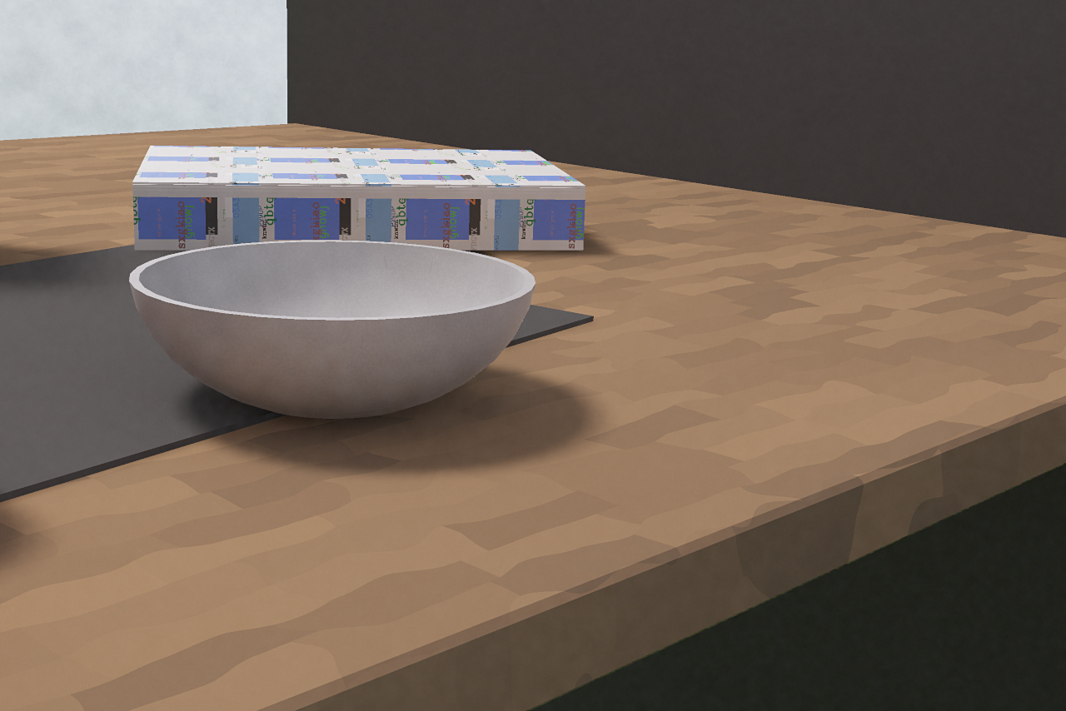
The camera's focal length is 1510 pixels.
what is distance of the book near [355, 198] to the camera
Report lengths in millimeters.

767

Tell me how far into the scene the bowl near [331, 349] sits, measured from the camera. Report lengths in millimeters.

442

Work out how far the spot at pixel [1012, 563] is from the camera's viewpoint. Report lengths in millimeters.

961

